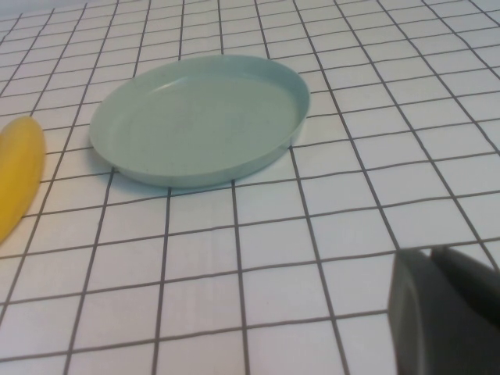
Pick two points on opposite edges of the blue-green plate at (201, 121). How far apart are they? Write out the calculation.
True size ≈ 18.2 cm
Opposite edges: (91, 137), (308, 106)
Apparent size = √((308 − 91)² + (137 − 106)²) = 219 px
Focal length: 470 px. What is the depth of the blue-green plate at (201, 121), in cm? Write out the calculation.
Distance = focal length × true size ÷ apparent size = 470 × 18.2 ÷ 219 = 39.1 cm
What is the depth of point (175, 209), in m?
0.343
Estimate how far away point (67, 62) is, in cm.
55.9
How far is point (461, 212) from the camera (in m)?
0.311
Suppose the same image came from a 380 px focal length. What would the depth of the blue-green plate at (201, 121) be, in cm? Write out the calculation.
Distance = focal length × true size ÷ apparent size = 380 × 18.2 ÷ 219 = 31.6 cm
